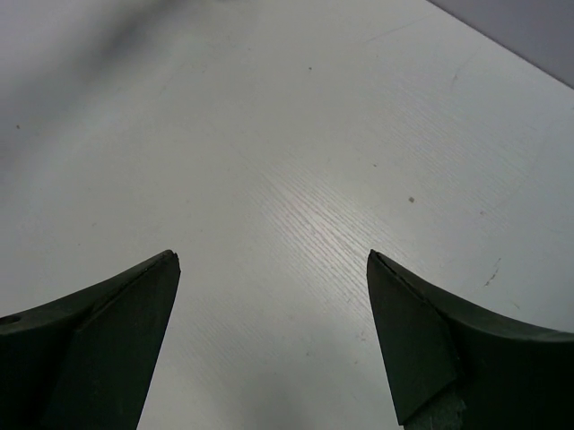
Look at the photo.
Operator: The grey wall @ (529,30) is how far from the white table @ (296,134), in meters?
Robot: 0.277 meters
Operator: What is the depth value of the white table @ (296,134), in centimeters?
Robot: 42.0 centimeters
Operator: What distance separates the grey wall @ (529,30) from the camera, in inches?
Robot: 14.9 inches
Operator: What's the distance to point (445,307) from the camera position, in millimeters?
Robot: 87 millimeters
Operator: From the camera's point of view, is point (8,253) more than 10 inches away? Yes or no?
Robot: yes
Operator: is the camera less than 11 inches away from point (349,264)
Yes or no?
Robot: no
